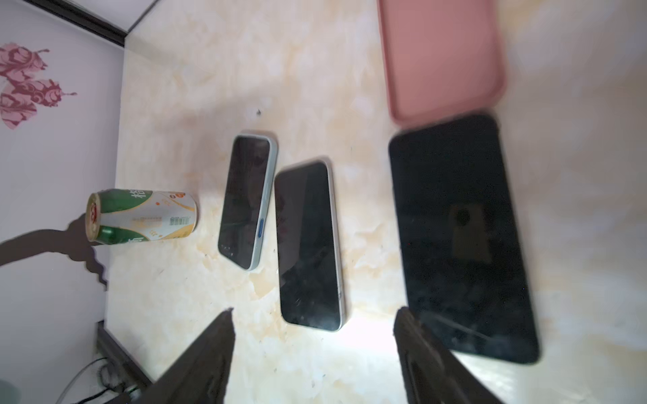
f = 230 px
Of the phone at (311, 291) and the drink can at (126, 215), how many sit further left in the photo than the drink can at (126, 215): one or none? Format: JSON

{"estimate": "none"}

With the camera looking straight north, which compass direction, west or east, leads from the phone at (311, 291) toward the drink can at (126, 215)? Format: JSON

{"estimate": "west"}

